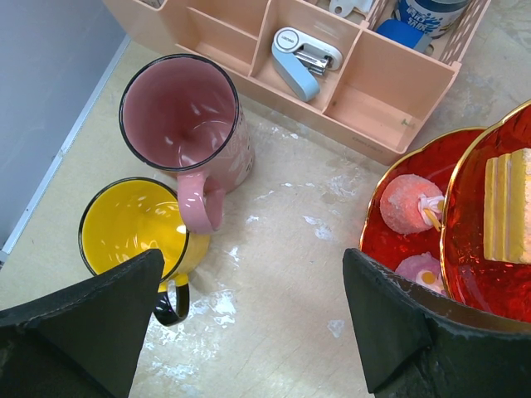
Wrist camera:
Query: If x increases rightward in the image, is the image x of the yellow mug located at (131, 217) minus the image x of the pink sweet located at (401, 196) negative or positive?
Result: Negative
Query: Which piece, left or right, would the pink sweet located at (401, 196) land in if the picture were sliced top to bottom at a point between the pink sweet located at (401, 196) and the pink mug located at (183, 126)?
Result: Right
